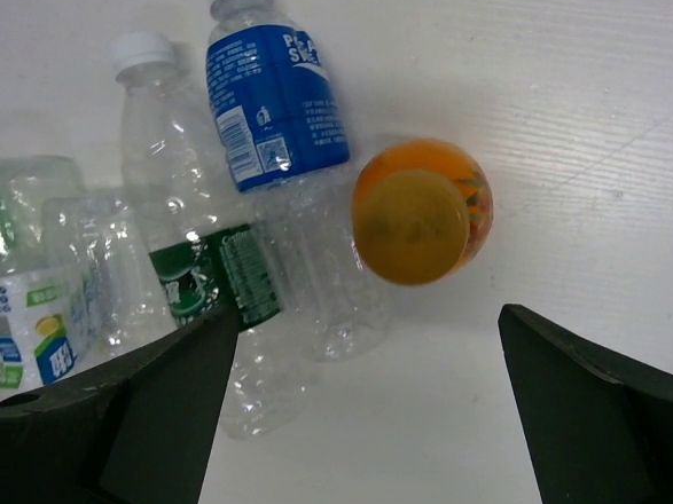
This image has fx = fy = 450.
### If the blue-white label seen at (273, 107) were reflected across the gripper in the camera view, which side of the gripper would it end up on, right or left?
[1] right
[2] left
[1] right

### Which direction, right or left, do you sweep the blue-white label seen at (273, 107) to get it farther from the gripper, as the camera sees it?
[1] left
[2] right
[1] left

